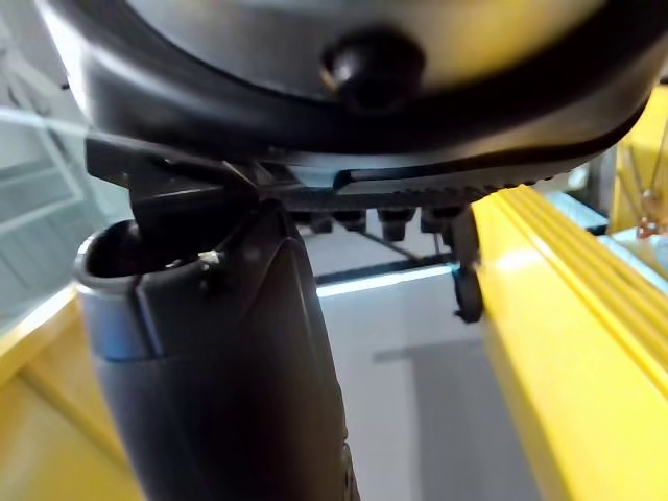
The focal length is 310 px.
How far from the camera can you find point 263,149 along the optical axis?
0.198 ft

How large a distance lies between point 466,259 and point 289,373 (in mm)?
664

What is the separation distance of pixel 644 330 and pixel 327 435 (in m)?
0.213

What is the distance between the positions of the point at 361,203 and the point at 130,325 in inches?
2.31

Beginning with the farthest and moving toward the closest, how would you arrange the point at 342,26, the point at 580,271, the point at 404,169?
the point at 580,271 > the point at 404,169 > the point at 342,26

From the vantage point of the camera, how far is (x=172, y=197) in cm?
6.3

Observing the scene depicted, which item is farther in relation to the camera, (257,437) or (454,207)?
(454,207)

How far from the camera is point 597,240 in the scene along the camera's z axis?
247 millimetres

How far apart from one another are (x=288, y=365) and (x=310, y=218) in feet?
0.172

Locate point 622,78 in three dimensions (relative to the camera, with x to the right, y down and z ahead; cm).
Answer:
(4.8, -3.1, 5.2)

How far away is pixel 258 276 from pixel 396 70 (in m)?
0.043

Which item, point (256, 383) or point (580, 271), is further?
point (580, 271)

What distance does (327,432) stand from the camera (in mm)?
77

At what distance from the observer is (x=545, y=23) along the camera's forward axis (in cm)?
4.7

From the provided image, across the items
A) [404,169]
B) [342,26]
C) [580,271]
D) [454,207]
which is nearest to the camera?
[342,26]

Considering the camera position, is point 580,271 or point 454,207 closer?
point 454,207

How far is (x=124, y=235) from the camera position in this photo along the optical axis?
6.8 centimetres

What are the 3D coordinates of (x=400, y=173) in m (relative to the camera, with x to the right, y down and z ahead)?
(0.013, -0.019, 0.069)

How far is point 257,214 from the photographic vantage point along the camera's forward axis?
6.6 centimetres

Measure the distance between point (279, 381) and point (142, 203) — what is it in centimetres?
4.6

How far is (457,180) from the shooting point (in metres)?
0.073

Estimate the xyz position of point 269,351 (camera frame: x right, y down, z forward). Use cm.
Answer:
(-1.4, 1.8, 6.0)

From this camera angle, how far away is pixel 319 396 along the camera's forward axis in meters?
0.074
